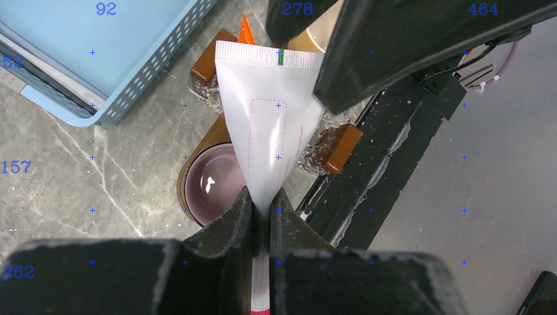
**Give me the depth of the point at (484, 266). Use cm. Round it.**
48 centimetres or so.

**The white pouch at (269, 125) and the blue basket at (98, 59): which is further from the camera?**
The blue basket, it's more distant.

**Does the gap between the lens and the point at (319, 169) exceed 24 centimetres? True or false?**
true

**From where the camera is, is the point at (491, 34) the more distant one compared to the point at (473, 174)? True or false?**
false

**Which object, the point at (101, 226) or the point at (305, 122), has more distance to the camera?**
I'd go with the point at (101, 226).

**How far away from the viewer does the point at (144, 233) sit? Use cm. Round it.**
I'd say 35 centimetres.

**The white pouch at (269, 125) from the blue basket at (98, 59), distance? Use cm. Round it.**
~33 centimetres

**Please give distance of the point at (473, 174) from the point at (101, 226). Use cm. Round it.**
roughly 57 centimetres

